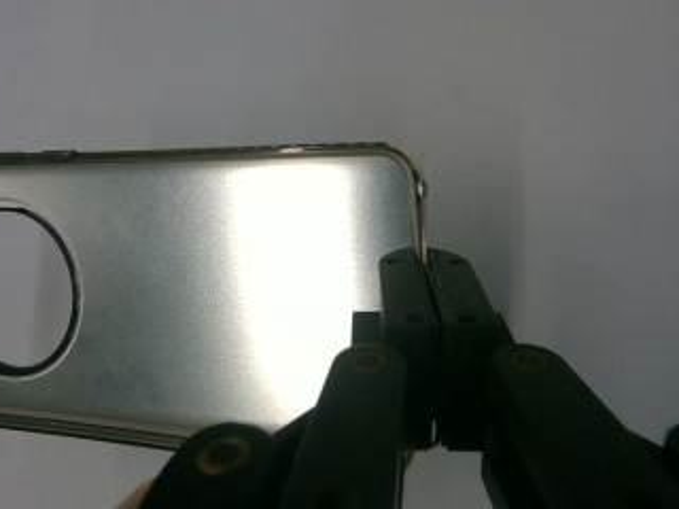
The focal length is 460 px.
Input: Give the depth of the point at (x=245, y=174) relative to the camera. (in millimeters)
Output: about 105 millimeters
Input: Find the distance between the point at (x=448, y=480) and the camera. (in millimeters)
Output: about 145 millimeters
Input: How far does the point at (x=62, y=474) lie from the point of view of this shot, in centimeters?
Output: about 22.2 centimeters
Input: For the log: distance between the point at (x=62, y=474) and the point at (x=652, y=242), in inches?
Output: about 10.3 inches
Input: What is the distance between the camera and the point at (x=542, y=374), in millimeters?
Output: about 64 millimeters
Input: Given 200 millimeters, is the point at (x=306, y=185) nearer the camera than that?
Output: yes
